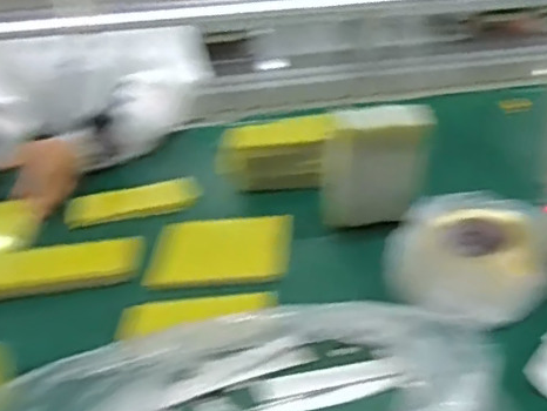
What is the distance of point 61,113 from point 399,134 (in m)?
0.660

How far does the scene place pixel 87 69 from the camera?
1.222m

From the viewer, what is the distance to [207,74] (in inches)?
51.07

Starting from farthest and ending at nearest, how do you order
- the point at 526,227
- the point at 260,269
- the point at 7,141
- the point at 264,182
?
the point at 7,141 > the point at 264,182 > the point at 260,269 > the point at 526,227

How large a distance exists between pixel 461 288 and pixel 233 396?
0.844 ft

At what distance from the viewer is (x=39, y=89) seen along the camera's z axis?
120.6cm

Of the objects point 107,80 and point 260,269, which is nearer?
point 260,269

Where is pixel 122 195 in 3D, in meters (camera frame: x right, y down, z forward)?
(-0.213, -0.015, 1.006)

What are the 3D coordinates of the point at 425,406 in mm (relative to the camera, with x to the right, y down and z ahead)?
(120, 159, 514)

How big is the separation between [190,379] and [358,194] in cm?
37.2

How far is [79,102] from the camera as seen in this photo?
124.1cm

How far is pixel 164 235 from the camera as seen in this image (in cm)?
87.2

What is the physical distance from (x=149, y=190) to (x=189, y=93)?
0.284 metres

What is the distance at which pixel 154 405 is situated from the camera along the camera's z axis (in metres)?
0.587

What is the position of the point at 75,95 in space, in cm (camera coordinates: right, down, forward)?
(-34.1, -19.4, 123.4)

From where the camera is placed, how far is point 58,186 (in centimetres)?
106.6

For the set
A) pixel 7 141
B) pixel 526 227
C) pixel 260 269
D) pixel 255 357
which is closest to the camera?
pixel 255 357

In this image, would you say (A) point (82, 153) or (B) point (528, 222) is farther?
(A) point (82, 153)

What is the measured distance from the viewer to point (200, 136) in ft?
3.849

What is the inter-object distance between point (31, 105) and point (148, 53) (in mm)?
216

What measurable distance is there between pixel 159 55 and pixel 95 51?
0.107 meters

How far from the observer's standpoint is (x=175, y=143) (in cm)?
117.2

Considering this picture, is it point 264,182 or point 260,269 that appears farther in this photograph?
point 264,182
